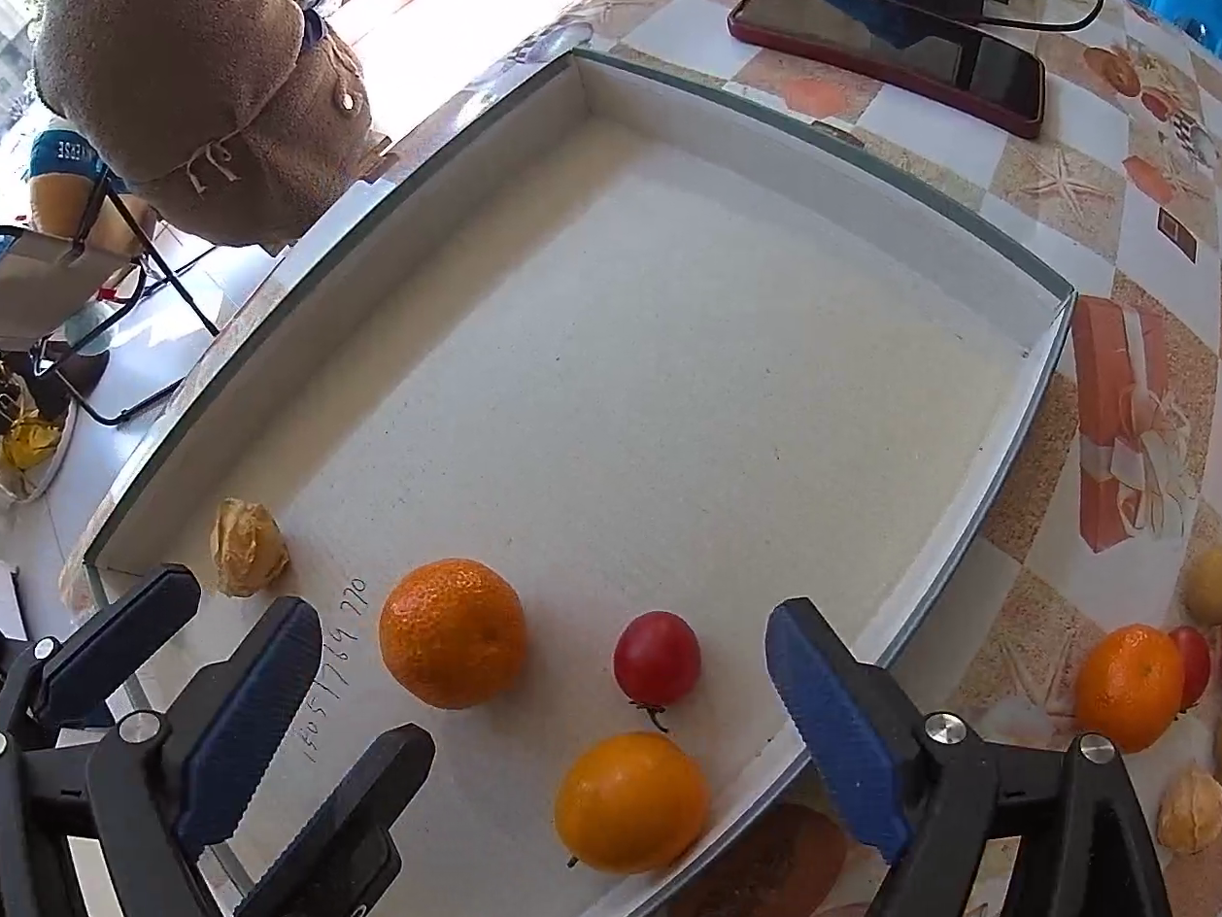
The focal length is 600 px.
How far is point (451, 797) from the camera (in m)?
0.147
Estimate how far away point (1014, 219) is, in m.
0.163
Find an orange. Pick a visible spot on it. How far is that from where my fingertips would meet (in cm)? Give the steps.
Where the fingertips would meet: pixel (546, 601), depth ≈ 12.9 cm
Orange: pixel (451, 625), depth ≈ 13.7 cm
Ahead = object depth - fingertip depth = 13.7 - 12.9 = 0.8 cm
Right of the fingertips ≈ -2.3 cm
Down from the fingertips ≈ 0.9 cm
Straight-line distance = sqrt(ahead^2 + right^2 + down^2) = sqrt(0.8^2 + (-2.3)^2 + 0.9^2) = 2.6 cm
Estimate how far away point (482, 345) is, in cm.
20.1
